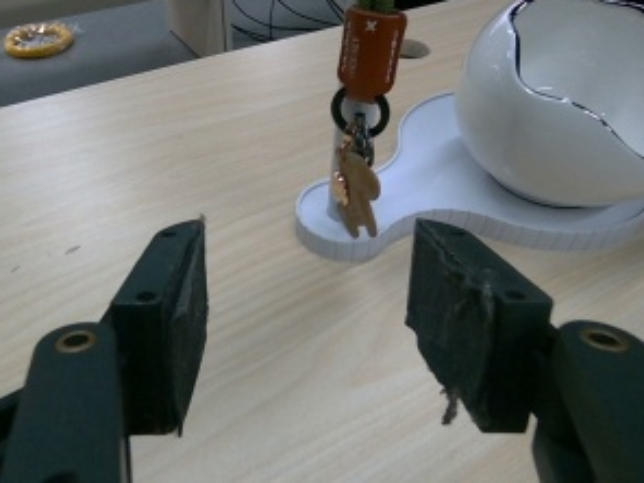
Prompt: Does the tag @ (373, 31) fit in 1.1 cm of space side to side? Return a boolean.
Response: false

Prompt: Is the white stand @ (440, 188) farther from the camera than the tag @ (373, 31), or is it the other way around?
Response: the white stand

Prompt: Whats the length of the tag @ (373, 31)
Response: 3.7 cm

